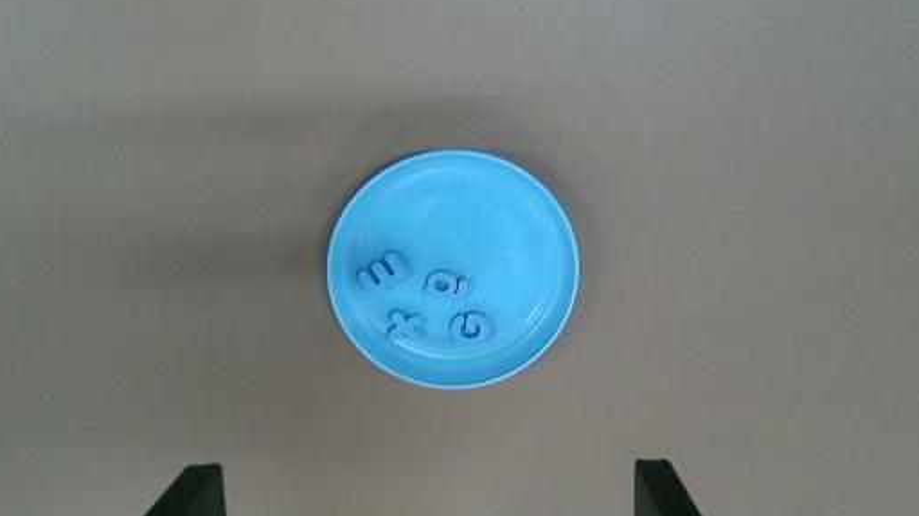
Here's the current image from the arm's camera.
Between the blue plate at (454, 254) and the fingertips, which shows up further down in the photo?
In the photo, the fingertips appear further down.

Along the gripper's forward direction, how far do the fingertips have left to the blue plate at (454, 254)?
The blue plate at (454, 254): 40.3cm.

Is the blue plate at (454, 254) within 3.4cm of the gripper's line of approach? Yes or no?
Yes

